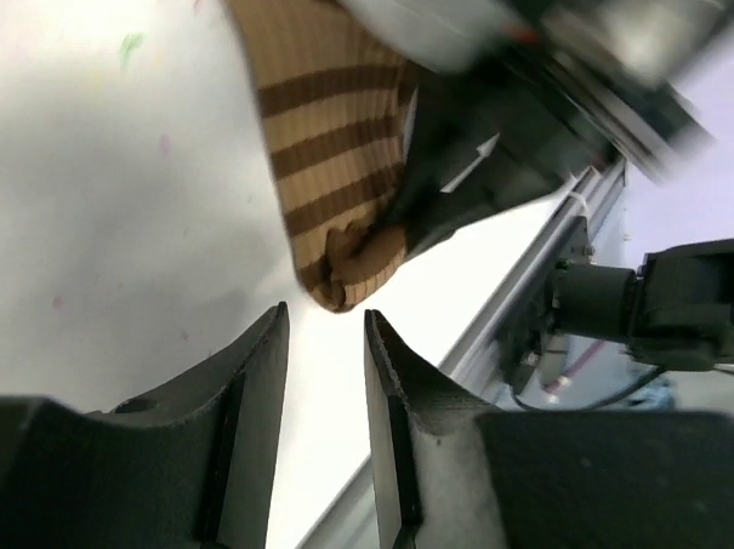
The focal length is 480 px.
Q1. how much further does the gripper need to advance to be level with the brown sock
A1. approx. 0.099 meters

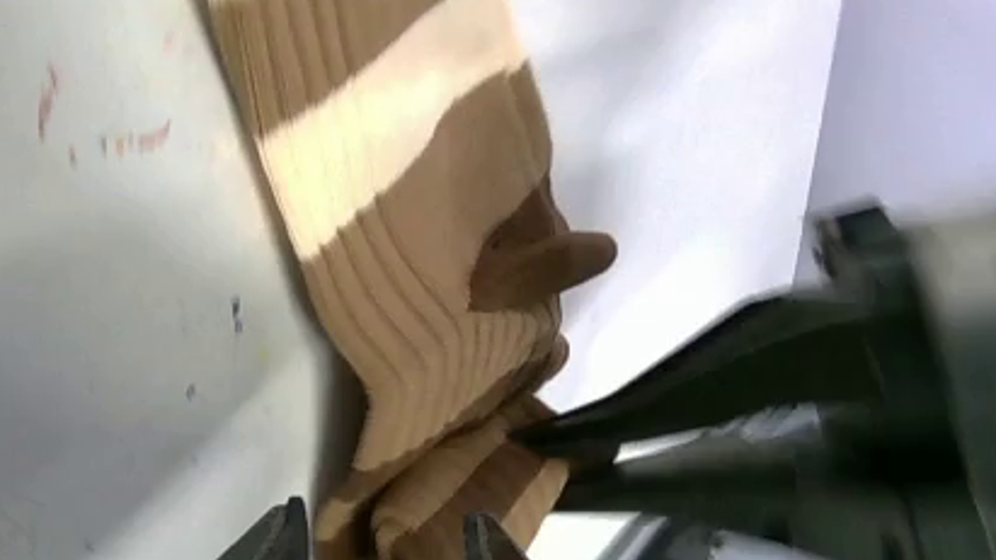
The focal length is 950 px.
Q2. how much further does the gripper need to advance to be level with the brown sock
A2. approx. 0.082 meters

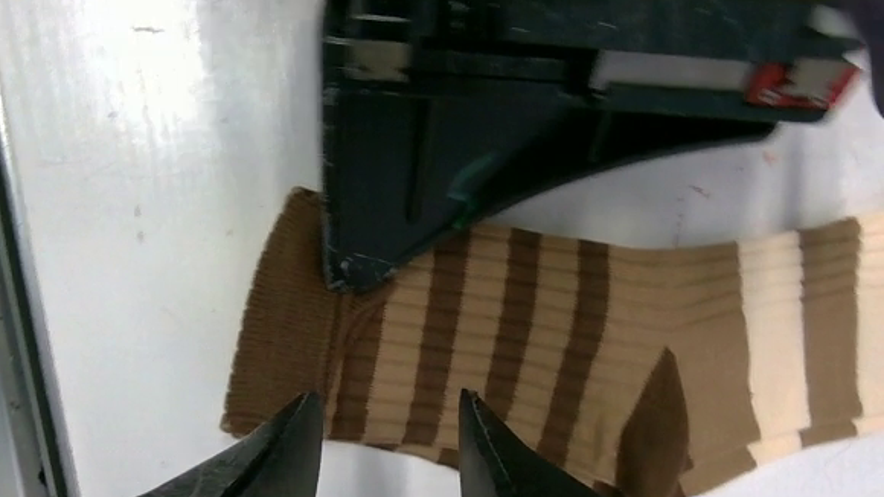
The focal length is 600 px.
Q3. how much further does the gripper need to advance to be level with the brown sock at column 659, row 374
A3. approx. 0.043 meters

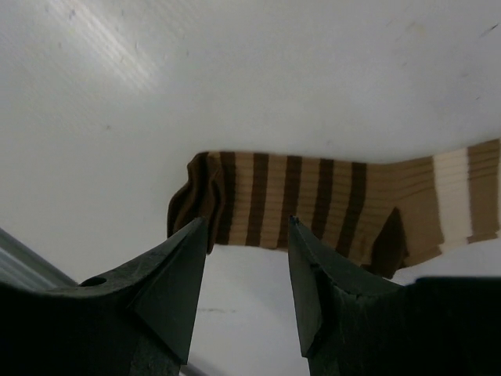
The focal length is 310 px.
Q4. how much further does the gripper need to advance to be level with the brown sock
A4. approx. 0.050 meters

